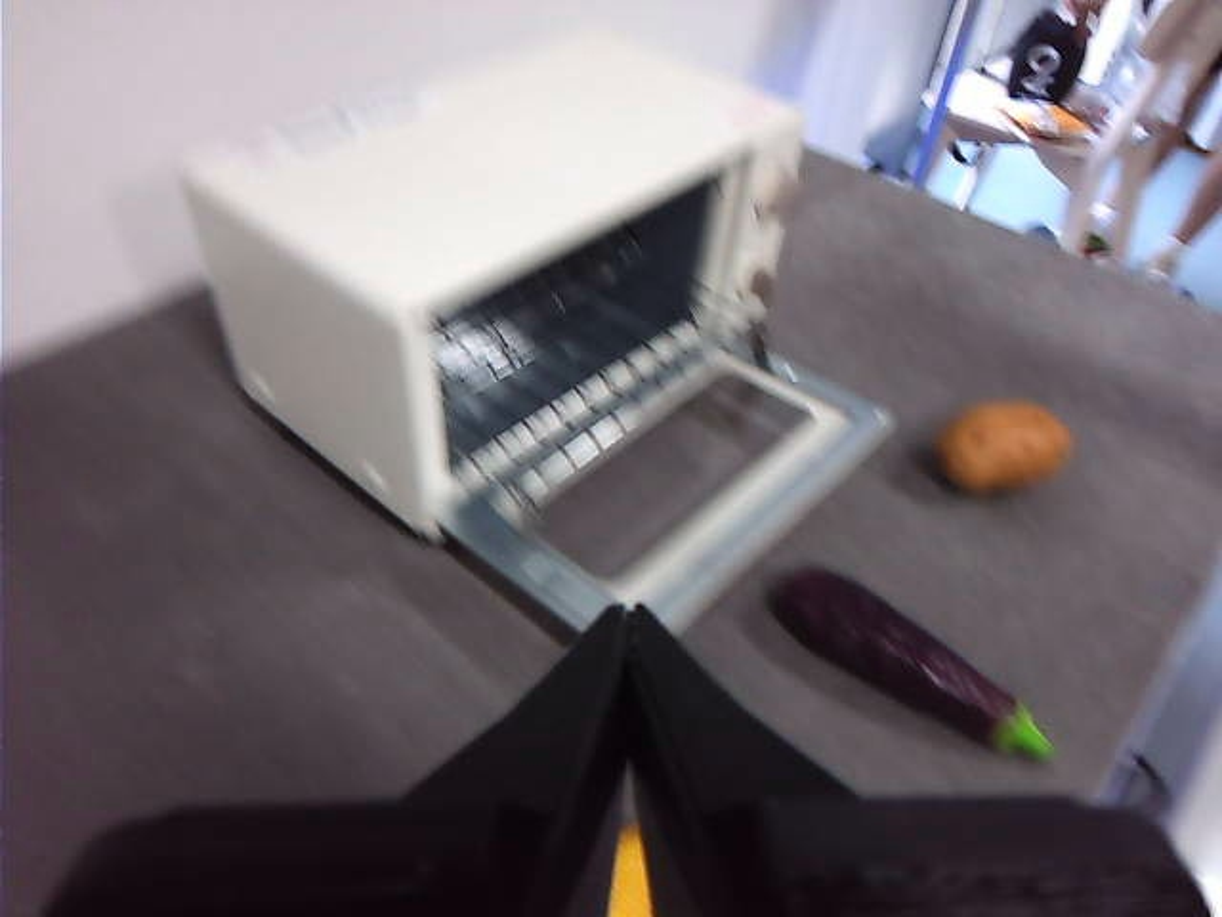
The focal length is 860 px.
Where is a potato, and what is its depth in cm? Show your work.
Position in the image: (1003, 444)
Endpoints: (940, 455), (1070, 433)
Apparent size = √((1070 - 940)² + (455 - 433)²) = 132 px
True size ≈ 9.1 cm
Depth = focal length × true size / apparent size = 860 × 9.1 / 132 = 59.3 cm
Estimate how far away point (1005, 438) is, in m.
0.605
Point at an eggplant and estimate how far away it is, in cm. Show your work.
Position in the image: (837, 619)
Endpoints: (897, 697), (932, 636)
Apparent size = √((932 - 897)² + (697 - 636)²) = 70 px
True size ≈ 4.1 cm
Depth = focal length × true size / apparent size = 860 × 4.1 / 70 = 50.4 cm
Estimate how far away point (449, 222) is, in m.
0.472
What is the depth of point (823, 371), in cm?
72.8
